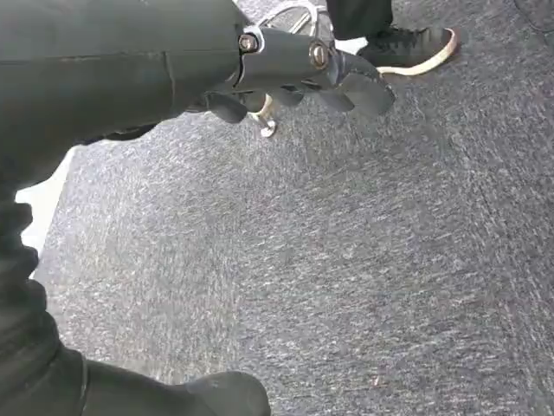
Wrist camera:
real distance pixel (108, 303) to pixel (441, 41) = 0.80 m
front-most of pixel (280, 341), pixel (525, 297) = pixel (525, 297)
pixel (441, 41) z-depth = 0.53 m
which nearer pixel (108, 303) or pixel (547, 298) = pixel (547, 298)
